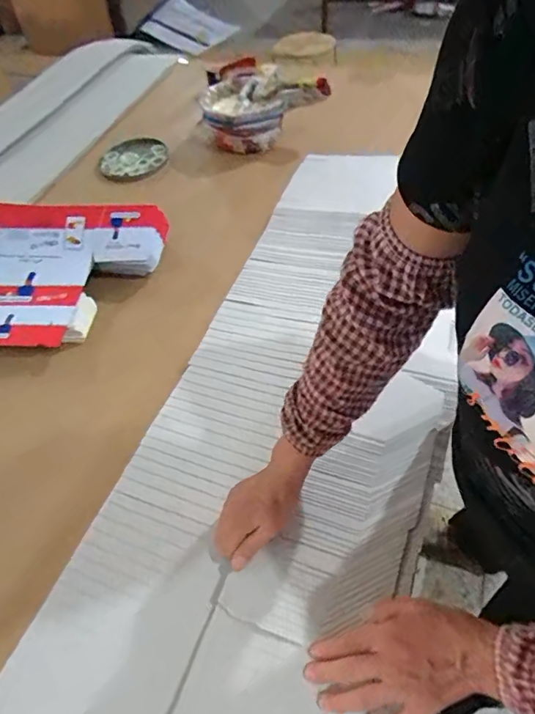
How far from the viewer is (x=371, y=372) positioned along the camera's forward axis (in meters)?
0.456

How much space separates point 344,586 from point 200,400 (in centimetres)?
31.7

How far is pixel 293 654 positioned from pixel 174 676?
140 millimetres

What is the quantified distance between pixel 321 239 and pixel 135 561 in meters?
0.630

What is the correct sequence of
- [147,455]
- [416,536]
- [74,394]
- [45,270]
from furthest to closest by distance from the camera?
[45,270], [74,394], [147,455], [416,536]

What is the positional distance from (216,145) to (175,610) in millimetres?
993

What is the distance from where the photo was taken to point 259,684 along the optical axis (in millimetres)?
441

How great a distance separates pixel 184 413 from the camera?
673mm

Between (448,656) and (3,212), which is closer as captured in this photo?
(448,656)

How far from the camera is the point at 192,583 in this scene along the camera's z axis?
1.783 ft

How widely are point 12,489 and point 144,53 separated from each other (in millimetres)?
1511

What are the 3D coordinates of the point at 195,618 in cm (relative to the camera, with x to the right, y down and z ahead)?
(-8.1, 29.3, 52.8)

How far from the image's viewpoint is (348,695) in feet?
1.364

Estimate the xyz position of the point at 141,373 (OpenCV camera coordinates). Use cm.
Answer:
(-22.4, 2.9, 83.7)

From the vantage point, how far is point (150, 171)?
1.148 m

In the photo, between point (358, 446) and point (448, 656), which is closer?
point (448, 656)

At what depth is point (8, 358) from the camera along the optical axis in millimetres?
783

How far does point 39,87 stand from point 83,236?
2.349 ft

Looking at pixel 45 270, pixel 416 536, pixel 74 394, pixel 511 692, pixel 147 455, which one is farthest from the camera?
pixel 45 270

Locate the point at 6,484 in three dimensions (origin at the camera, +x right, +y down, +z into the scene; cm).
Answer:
(-39.1, 19.2, 70.5)

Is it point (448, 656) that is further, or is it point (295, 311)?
point (295, 311)

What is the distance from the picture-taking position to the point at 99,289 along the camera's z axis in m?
0.844

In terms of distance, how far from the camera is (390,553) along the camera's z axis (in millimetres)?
516
